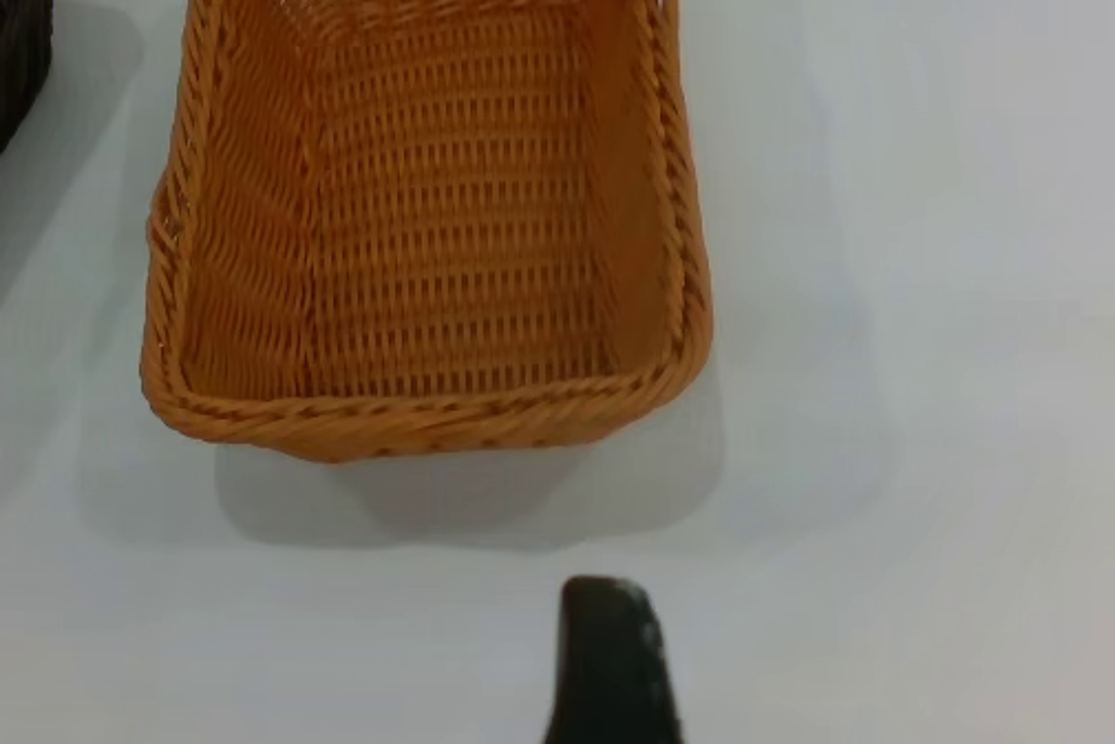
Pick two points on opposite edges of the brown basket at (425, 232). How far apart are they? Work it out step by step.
Actual span ≈ 18.6 cm
Edges: (177, 122), (686, 140)
Span in pixels = √((686 − 177)² + (140 − 122)²) = 509 px
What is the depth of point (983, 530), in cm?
47.0
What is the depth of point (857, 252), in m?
0.529
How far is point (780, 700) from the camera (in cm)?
45.1
